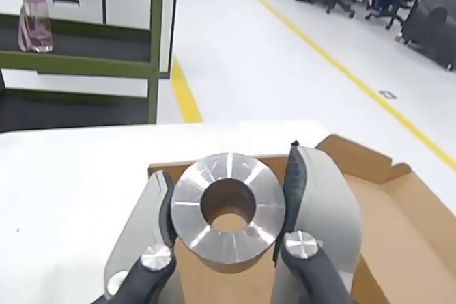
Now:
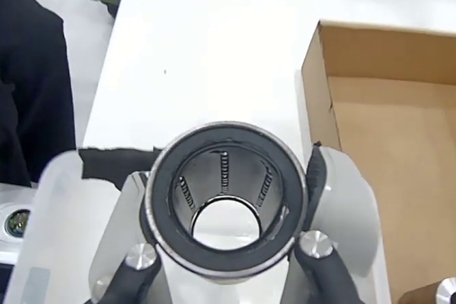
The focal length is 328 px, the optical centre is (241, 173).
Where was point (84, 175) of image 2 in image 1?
out of view
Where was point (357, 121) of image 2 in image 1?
hidden
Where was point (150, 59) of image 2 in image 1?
[5, 220]
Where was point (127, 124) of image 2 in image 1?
out of view
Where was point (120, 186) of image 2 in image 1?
out of view
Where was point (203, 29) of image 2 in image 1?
[58, 184]
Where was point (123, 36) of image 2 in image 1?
out of view
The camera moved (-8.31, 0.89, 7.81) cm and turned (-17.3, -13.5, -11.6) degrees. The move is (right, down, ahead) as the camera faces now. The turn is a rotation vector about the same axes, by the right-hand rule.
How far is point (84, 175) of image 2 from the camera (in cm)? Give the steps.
In image 1: out of view, so can't triangulate
Estimated depth ≈ 20.4 cm
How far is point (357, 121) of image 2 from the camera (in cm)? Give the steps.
In image 1: hidden, so can't triangulate
Estimated depth ≈ 34.3 cm
